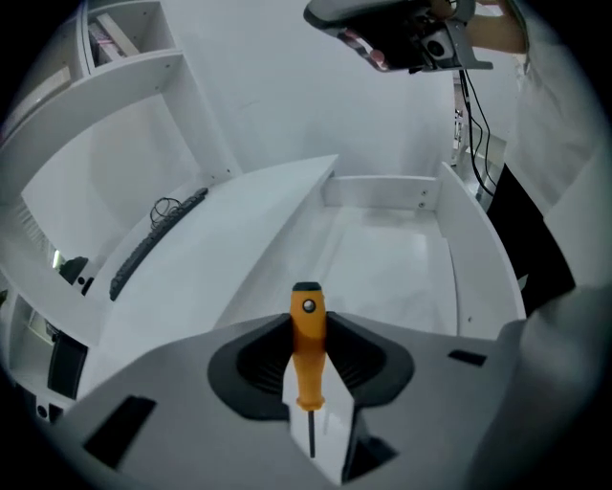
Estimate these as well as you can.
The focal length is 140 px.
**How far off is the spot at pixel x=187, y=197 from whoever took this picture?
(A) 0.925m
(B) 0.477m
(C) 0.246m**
B

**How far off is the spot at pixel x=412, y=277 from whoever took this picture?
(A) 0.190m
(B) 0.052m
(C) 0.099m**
A

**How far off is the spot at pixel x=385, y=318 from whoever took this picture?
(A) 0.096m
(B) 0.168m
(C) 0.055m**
B

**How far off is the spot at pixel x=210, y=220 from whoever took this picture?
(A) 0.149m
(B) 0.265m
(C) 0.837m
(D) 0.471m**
B

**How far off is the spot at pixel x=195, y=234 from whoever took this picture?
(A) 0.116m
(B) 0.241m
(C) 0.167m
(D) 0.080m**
B

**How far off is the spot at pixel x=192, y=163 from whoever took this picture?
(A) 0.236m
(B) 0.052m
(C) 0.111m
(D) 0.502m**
D

